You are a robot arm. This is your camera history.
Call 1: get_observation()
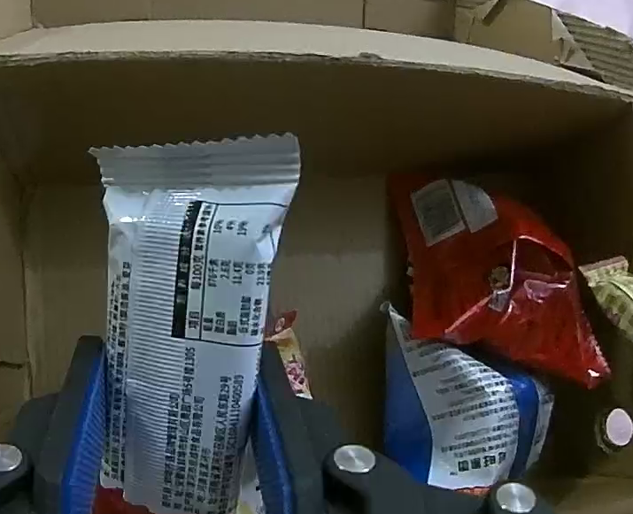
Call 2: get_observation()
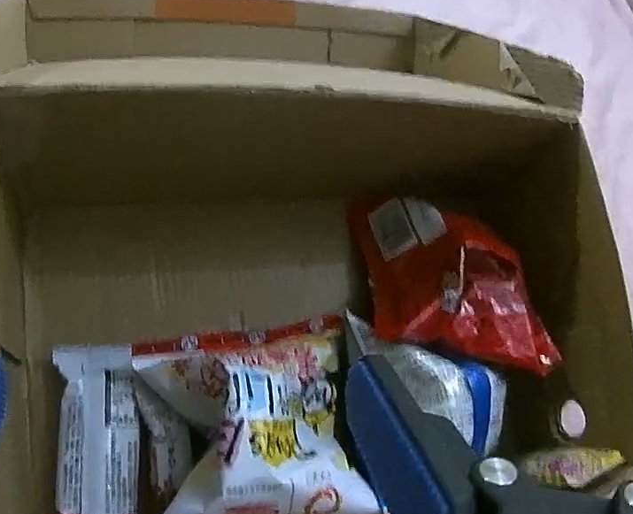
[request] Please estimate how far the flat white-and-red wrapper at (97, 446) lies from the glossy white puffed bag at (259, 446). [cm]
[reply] 7.3
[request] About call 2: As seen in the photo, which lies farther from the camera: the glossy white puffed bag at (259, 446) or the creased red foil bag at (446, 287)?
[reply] creased red foil bag
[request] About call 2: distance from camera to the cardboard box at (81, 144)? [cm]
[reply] 19.4
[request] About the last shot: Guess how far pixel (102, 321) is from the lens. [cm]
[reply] 24.0
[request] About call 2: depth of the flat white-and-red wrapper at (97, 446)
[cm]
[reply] 20.8
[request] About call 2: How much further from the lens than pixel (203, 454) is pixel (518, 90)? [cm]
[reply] 7.4
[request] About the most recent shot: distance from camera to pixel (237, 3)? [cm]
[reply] 33.9
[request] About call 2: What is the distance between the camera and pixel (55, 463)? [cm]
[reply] 21.1
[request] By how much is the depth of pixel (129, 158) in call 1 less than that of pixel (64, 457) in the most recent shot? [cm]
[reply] 9.6
